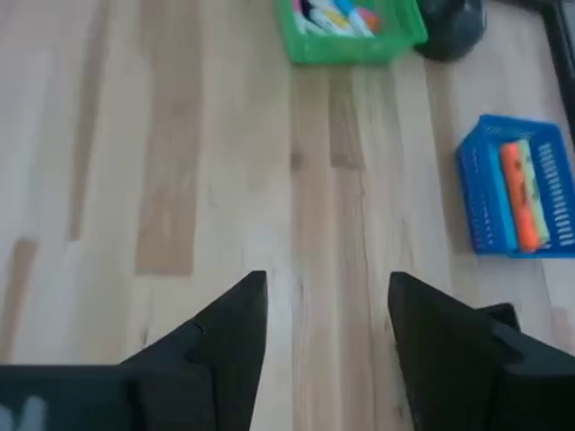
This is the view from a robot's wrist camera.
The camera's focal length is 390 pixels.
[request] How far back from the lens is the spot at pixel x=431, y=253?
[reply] 0.400 meters.
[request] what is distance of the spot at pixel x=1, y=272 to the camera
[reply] 0.285 meters.
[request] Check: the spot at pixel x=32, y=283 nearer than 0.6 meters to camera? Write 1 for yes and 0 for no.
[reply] 1
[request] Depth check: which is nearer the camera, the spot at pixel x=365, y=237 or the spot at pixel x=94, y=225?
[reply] The spot at pixel x=94, y=225.
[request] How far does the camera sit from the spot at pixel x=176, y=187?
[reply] 0.341 meters.
